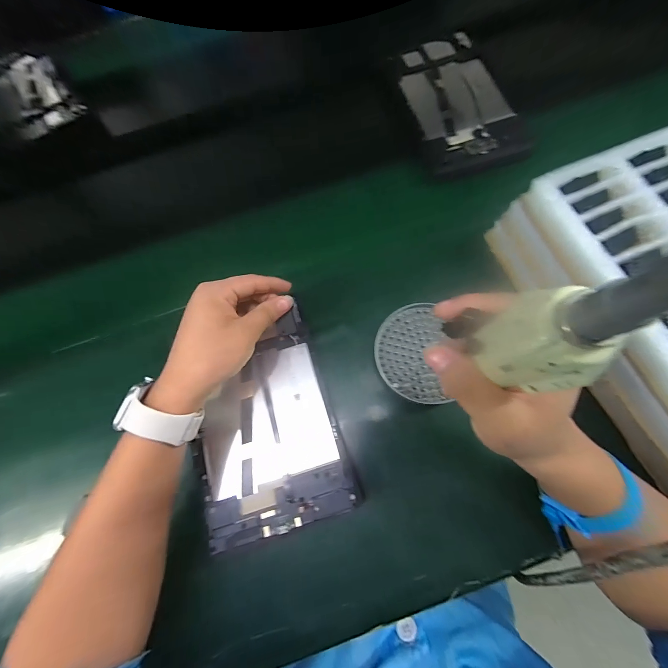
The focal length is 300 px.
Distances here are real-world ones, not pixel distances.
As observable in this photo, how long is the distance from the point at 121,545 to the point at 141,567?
0.030m

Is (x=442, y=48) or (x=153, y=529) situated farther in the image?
(x=442, y=48)

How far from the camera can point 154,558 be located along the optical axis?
263 millimetres

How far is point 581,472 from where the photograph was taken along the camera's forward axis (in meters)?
0.211

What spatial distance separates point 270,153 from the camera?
0.633 metres

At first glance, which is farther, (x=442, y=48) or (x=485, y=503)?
(x=442, y=48)

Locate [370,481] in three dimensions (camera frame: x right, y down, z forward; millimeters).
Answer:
(40, 160, 329)

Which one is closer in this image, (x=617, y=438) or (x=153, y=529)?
(x=153, y=529)

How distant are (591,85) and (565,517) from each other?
0.656 meters

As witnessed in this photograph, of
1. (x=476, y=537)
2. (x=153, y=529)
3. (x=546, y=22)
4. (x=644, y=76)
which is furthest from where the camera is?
(x=546, y=22)

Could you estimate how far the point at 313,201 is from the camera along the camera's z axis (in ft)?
2.229

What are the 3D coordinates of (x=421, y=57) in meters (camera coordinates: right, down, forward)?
(0.135, -0.425, 0.467)

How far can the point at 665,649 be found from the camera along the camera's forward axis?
0.789 ft

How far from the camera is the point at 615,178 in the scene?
0.786 ft

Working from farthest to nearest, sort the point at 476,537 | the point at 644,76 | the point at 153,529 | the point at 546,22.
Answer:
the point at 546,22, the point at 644,76, the point at 476,537, the point at 153,529

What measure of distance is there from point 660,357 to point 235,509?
40.2cm

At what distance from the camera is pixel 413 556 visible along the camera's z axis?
11.82 inches

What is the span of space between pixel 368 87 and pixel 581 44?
0.352 meters

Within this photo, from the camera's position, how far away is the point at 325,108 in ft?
2.015

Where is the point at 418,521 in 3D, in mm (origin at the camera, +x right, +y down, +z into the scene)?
(86, 191, 309)

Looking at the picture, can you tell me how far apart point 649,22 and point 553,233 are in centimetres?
40.7

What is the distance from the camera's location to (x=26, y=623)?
0.209 m

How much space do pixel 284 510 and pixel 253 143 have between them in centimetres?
65.7
